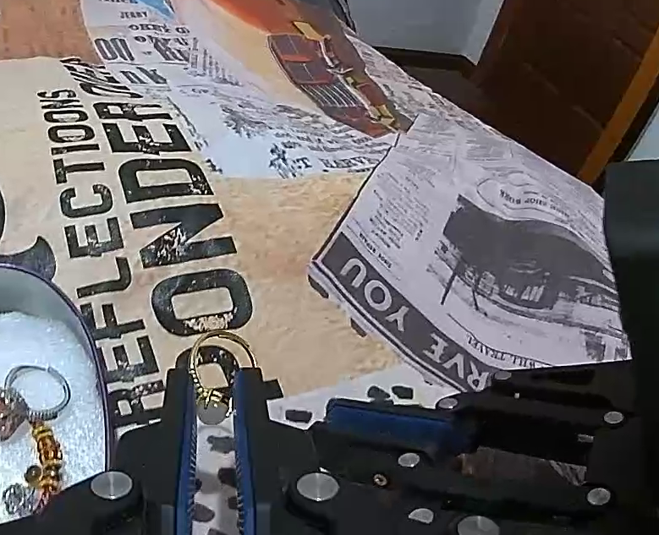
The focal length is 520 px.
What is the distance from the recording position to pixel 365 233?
0.270 metres

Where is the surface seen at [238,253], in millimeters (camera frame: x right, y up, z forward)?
(-39, 6, 224)

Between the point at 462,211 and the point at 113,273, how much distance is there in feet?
0.711

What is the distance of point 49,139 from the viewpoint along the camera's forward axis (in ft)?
0.707

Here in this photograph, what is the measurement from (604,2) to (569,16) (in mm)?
172

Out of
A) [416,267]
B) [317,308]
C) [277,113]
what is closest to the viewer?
[317,308]

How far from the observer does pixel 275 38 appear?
54.5 centimetres

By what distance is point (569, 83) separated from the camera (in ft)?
5.794

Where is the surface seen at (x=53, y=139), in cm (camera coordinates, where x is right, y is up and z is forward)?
(-12.9, 6.2, 21.7)

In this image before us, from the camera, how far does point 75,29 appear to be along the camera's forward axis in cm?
42.2

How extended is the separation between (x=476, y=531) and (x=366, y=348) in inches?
6.50

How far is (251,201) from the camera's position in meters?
0.245

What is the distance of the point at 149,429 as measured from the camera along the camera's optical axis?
0.305ft

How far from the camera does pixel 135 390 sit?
0.173 m

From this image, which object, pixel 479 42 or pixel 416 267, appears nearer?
pixel 416 267

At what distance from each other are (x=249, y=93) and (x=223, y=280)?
24.7cm

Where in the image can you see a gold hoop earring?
[221, 357]

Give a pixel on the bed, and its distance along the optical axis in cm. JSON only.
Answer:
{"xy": [301, 235], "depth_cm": 24.7}

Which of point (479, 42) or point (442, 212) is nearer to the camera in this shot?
point (442, 212)
